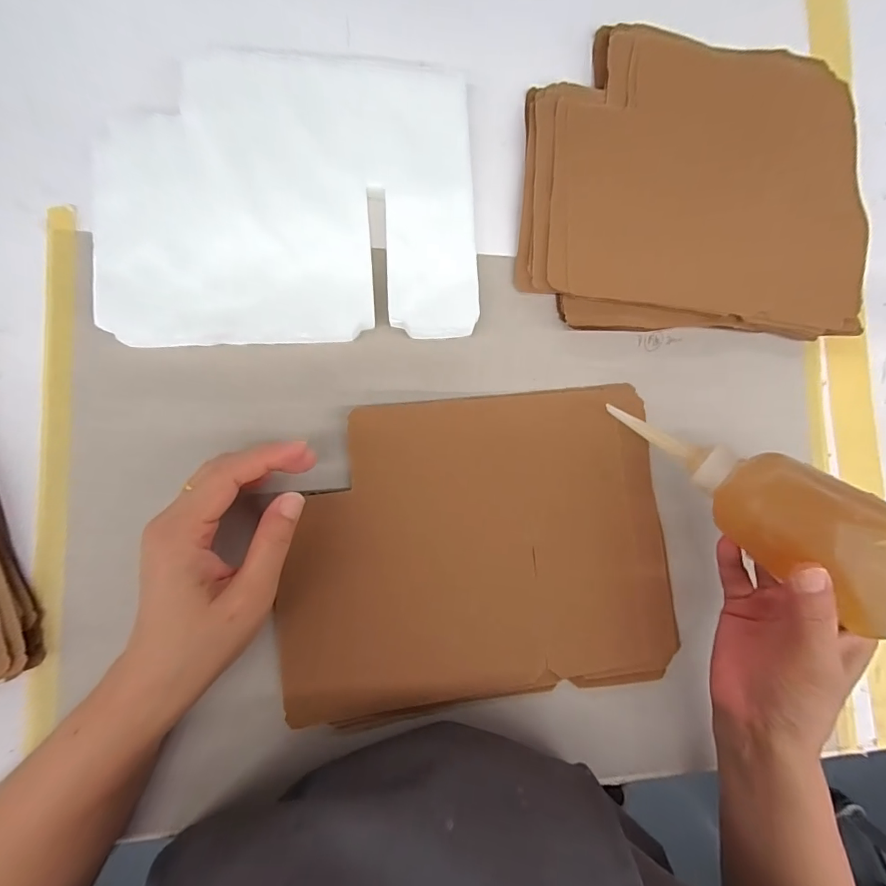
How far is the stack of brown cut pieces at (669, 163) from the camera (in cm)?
32.7
